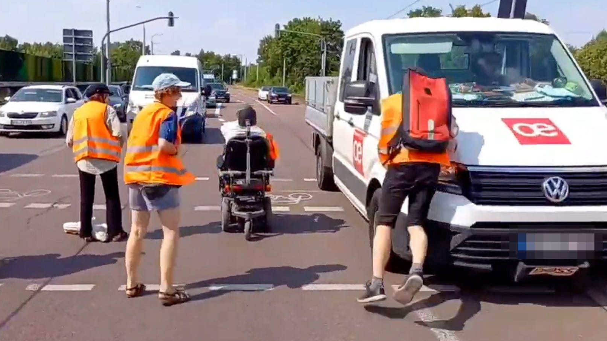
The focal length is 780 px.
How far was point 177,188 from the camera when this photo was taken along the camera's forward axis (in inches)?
241

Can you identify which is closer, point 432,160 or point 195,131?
point 432,160

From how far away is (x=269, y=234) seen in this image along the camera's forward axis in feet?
29.2

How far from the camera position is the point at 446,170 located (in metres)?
5.93

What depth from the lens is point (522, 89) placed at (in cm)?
701

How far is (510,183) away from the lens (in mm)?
5763

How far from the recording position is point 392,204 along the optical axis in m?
5.89

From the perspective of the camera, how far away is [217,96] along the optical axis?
5729 centimetres

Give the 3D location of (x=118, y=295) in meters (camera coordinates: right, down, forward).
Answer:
(-1.52, 1.03, 6.37)

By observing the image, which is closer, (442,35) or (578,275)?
(578,275)

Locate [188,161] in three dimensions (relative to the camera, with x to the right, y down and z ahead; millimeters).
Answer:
(-2463, -190, 16654)

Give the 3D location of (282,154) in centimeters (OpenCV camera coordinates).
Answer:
(-51, -38, 1855)

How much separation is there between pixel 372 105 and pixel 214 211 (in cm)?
388

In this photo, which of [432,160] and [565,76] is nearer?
[432,160]

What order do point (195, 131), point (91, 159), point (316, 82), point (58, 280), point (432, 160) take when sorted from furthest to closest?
point (195, 131) → point (316, 82) → point (91, 159) → point (58, 280) → point (432, 160)

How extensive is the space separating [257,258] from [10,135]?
56.1ft

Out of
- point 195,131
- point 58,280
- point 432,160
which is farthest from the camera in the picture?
point 195,131

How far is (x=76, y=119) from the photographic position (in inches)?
330

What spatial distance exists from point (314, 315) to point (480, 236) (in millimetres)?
1376

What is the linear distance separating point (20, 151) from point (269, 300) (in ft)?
45.2

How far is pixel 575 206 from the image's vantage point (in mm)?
5773

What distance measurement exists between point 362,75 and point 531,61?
1.71 meters

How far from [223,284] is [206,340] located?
56.9 inches
